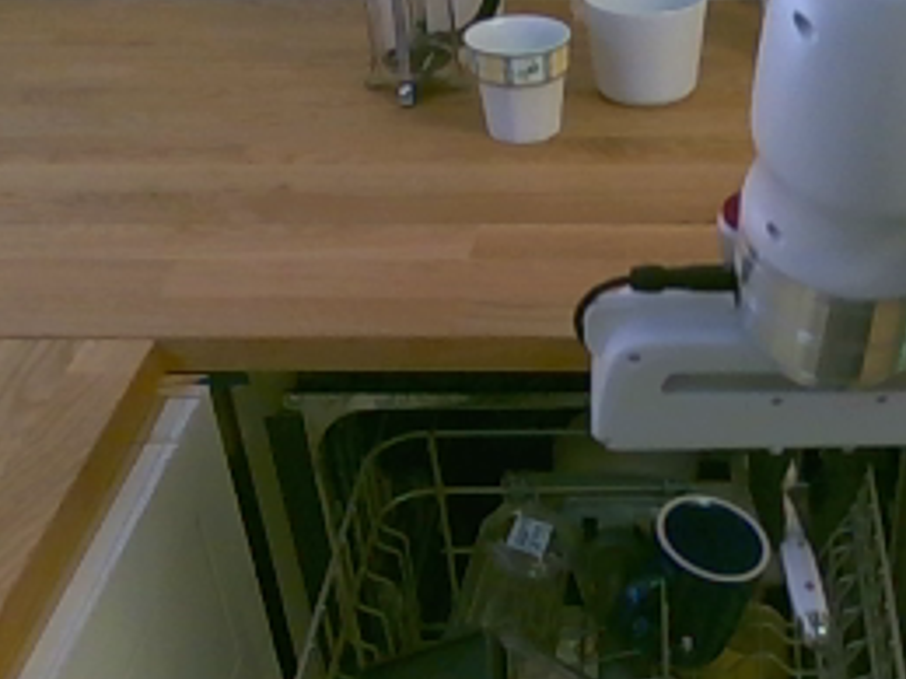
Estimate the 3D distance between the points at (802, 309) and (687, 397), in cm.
8.8
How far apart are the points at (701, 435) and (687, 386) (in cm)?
3.2
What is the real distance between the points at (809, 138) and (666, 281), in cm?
11.1
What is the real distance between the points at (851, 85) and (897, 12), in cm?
2.7
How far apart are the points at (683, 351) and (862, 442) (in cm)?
10.5
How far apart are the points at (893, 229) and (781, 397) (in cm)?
12.7
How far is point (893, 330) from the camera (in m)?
0.521
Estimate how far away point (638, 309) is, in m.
0.562
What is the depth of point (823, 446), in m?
0.631
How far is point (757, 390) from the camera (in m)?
0.586
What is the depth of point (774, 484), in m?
0.655
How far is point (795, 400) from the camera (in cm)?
59.2
